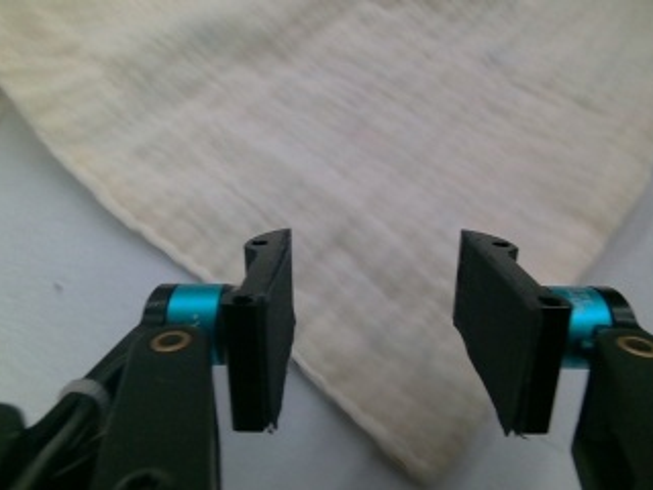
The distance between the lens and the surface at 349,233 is 5.7 in.
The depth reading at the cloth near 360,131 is 6.6 in.
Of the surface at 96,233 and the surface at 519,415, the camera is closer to the surface at 519,415.
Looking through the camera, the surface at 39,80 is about 7.0 in away.
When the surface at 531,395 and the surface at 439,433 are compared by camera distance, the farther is the surface at 439,433.
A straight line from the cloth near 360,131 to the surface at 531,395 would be 4.7 in long.
